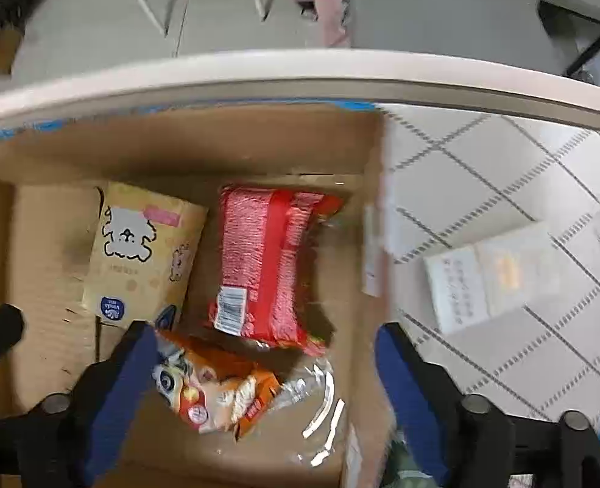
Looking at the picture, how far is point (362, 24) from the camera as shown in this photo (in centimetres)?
56.6

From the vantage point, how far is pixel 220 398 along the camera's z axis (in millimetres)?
210

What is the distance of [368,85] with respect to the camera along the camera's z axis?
0.862 feet

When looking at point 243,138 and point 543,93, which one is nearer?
point 243,138

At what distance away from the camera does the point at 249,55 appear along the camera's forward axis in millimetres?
270

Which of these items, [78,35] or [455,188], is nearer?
[455,188]

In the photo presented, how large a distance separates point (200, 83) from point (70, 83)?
5.58 inches

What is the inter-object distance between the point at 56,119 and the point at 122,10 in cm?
117.8

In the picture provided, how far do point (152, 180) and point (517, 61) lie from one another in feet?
2.105

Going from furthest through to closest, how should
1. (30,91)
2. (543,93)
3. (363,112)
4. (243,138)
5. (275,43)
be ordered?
(275,43) → (30,91) → (543,93) → (243,138) → (363,112)

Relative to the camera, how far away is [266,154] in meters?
0.216

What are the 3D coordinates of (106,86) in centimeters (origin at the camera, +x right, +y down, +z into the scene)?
(-17.0, -14.0, 28.1)

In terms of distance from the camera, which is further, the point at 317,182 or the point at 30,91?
the point at 30,91

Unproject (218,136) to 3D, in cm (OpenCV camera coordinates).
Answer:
(-4.2, -5.7, 18.9)

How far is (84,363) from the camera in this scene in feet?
0.879

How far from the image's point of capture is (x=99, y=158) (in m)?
0.217

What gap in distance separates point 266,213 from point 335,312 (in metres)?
0.083

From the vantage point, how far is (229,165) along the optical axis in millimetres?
238

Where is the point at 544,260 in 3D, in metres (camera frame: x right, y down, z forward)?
(0.190, 0.015, 0.245)

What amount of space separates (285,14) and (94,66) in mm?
700

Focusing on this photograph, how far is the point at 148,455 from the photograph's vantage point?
10.15 inches

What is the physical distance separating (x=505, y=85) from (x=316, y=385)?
0.899ft

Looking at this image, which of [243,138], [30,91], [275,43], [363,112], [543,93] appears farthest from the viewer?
[275,43]
